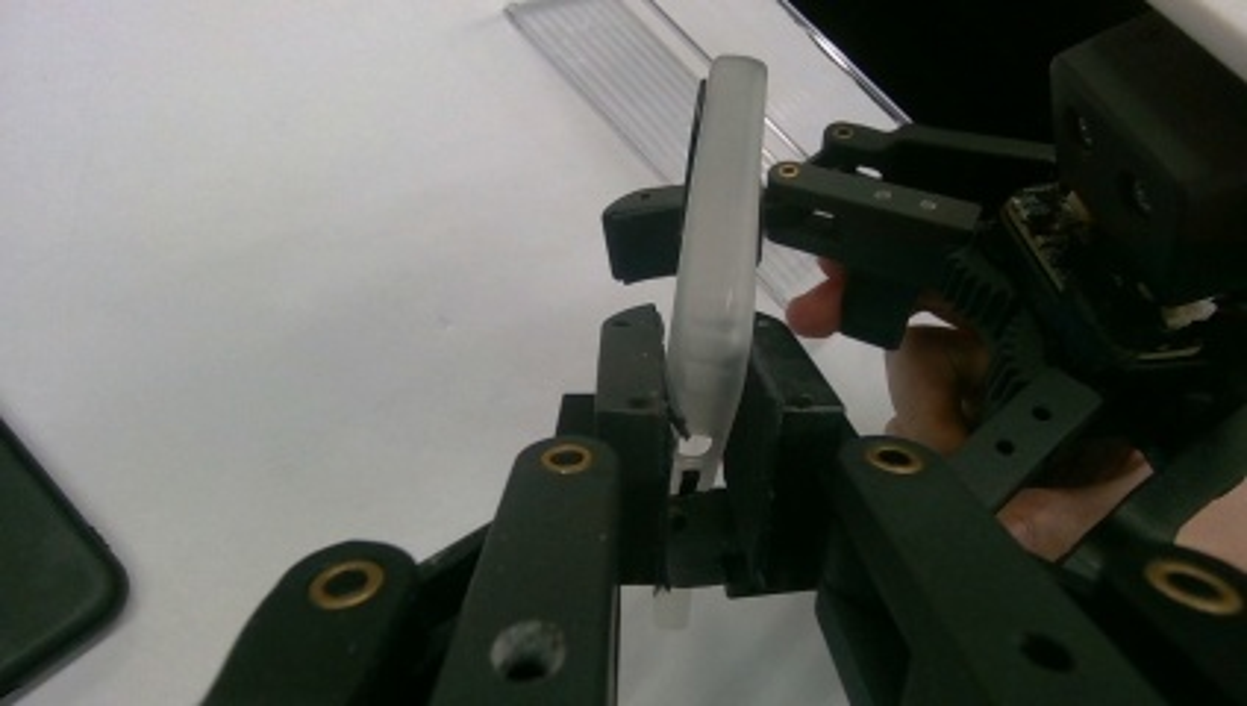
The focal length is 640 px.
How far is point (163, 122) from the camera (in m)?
0.261
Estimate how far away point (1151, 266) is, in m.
0.113
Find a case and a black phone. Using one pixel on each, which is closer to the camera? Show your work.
Case: at (719, 251), depth ≈ 8.1 cm
Black phone: at (45, 580), depth ≈ 17.3 cm
Comparison: 8.1 < 17.3
Answer: case
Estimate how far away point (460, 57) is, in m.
0.343
